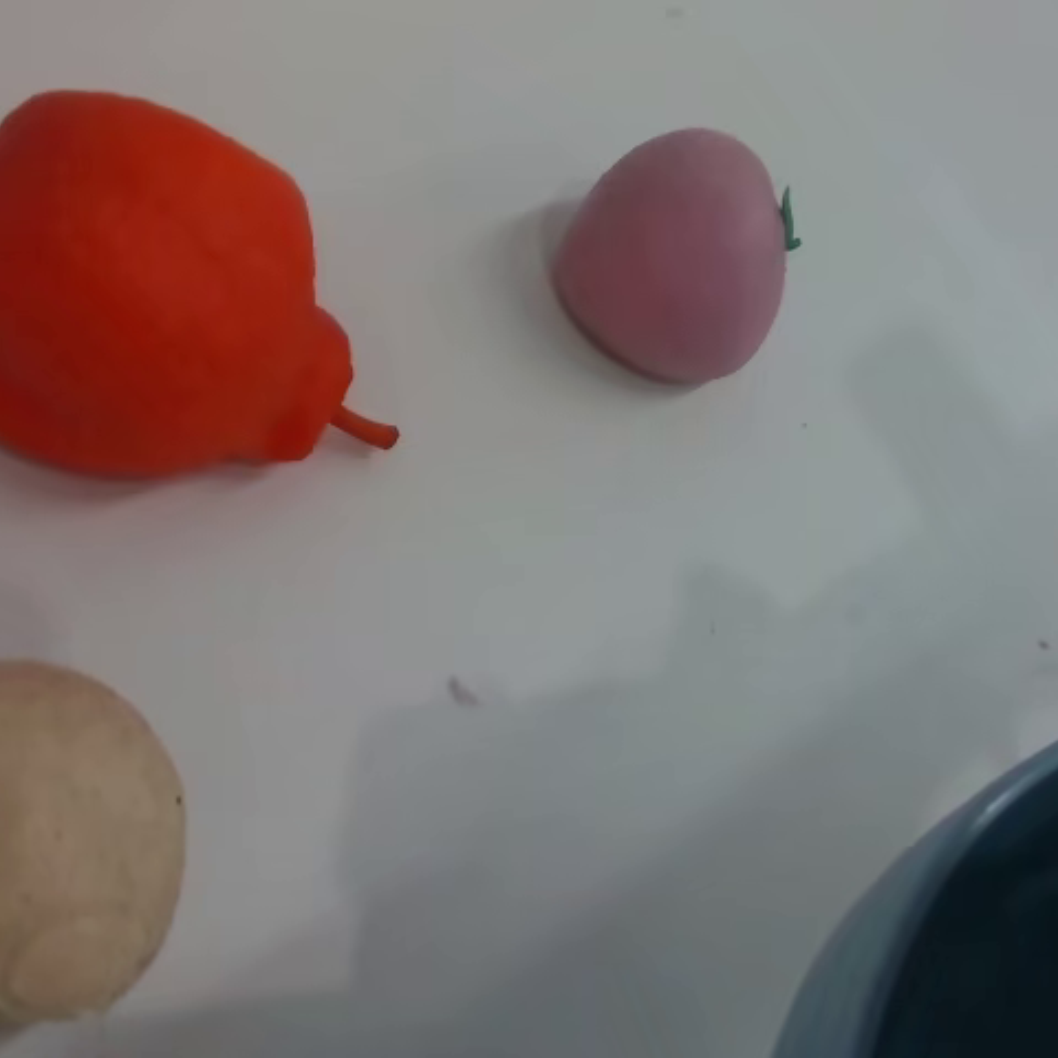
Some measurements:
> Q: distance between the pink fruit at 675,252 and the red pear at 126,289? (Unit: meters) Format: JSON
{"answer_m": 0.140}
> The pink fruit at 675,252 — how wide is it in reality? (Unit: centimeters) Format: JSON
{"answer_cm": 5.5}
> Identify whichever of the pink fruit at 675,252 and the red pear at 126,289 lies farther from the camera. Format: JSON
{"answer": "pink fruit"}
